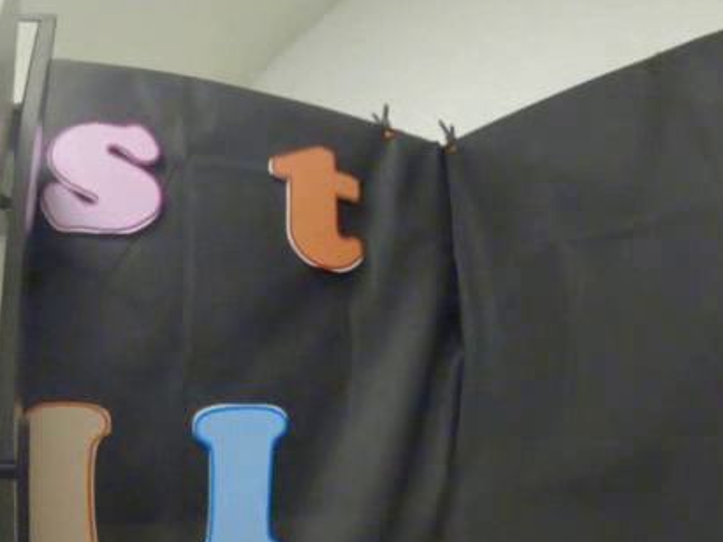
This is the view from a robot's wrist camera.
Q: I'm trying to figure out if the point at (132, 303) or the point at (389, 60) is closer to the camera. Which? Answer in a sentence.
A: The point at (132, 303) is the nearer one.
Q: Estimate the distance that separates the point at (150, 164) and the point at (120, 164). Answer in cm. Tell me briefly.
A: Roughly 5.4 centimetres in a straight line.
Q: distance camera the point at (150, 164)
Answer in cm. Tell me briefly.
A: Somewhere near 88.7 centimetres.
